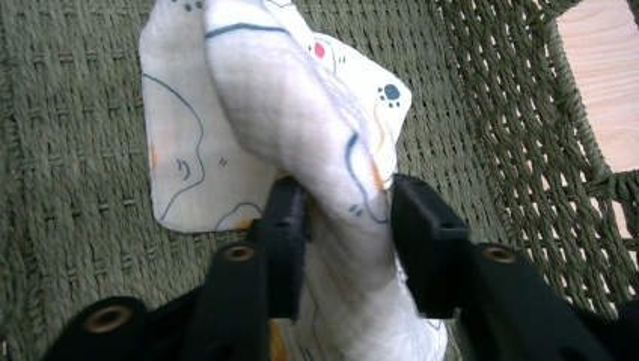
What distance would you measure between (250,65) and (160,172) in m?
0.091

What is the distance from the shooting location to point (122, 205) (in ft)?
0.508

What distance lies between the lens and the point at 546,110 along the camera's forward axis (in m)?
0.172

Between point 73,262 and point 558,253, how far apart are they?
0.814 feet

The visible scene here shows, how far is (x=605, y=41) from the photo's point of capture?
294 millimetres

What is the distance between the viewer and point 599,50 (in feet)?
0.947

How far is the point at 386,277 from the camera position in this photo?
0.317 ft

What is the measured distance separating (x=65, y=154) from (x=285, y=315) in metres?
0.141

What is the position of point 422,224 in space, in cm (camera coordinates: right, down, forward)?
(2.5, 1.1, 8.1)

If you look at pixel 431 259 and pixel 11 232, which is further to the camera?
pixel 11 232

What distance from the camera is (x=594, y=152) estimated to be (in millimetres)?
155

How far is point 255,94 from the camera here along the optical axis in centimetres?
9.3

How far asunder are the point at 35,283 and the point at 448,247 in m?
0.169

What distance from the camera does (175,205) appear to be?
156 mm

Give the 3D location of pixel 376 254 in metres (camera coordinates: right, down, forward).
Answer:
(0.016, 0.022, 0.095)

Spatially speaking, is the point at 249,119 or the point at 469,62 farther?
the point at 469,62

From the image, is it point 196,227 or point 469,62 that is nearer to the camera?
point 196,227

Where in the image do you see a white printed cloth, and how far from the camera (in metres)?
[302,113], 0.092 metres
